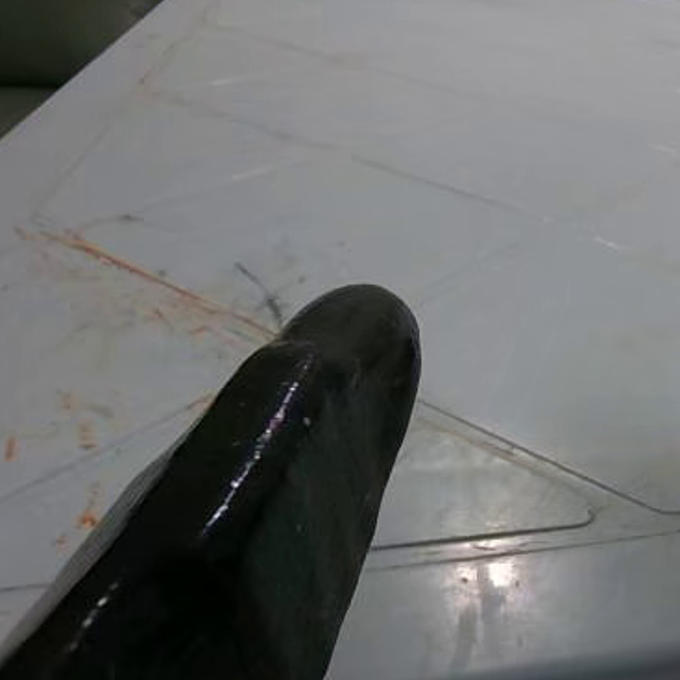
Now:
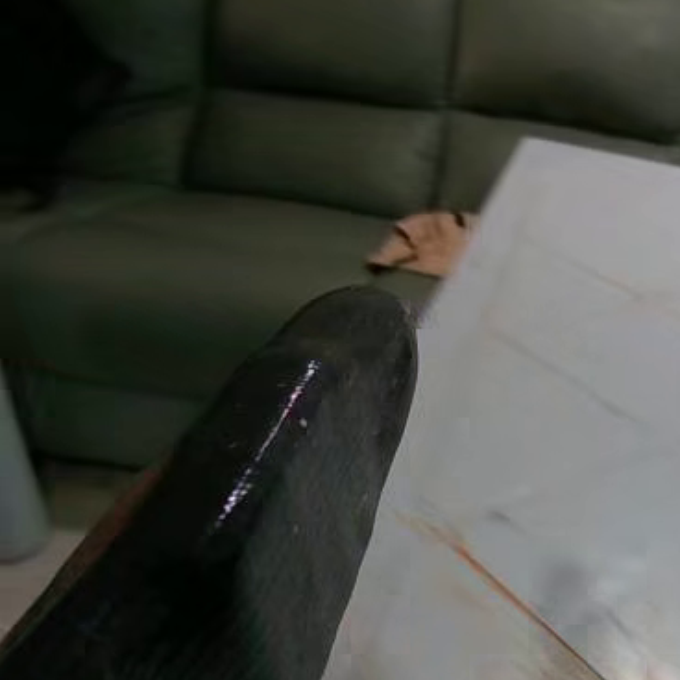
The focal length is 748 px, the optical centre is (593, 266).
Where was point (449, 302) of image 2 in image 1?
[98, 71]
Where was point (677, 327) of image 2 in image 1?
[370, 78]
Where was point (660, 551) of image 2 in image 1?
[307, 223]
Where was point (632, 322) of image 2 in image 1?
[321, 76]
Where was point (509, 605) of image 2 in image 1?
[123, 273]
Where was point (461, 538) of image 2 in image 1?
[76, 235]
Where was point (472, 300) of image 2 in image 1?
[132, 72]
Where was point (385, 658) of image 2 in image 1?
out of view
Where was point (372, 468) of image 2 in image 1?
on the gripper
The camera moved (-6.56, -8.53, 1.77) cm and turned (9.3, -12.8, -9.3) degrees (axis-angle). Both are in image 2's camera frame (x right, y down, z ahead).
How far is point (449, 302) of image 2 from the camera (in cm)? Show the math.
In image 1: (98, 71)
Lens distortion: small
Corrected for the turn = (98, 71) rotated by (-9.3, 12.8, 9.3) degrees = (344, 156)
Disparity in y = 156 - 302 = -146 px
Pixels from centre = 156 - 266 = -110 px
Depth = (focal length * move down - pixels from centre * move ahead) / disparity = (748 * (-8.53) - (-110) * 1.77) / (-146) = (-6380.44 - (-194.7)) / (-146) = -6185.74 / (-146) = 42.4 cm
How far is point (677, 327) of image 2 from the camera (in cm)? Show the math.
In image 1: (370, 78)
Lens distortion: small
Corrected for the turn = (370, 78) rotated by (-9.3, 12.8, 9.3) degrees = (568, 189)
Disparity in y = 189 - 327 = -138 px
Pixels from centre = 189 - 266 = -77 px
Depth = (focal length * move down - pixels from centre * move ahead) / disparity = (748 * (-8.53) - (-77) * 1.77) / (-138) = (-6380.44 - (-136.29)) / (-138) = -6244.15 / (-138) = 45.2 cm
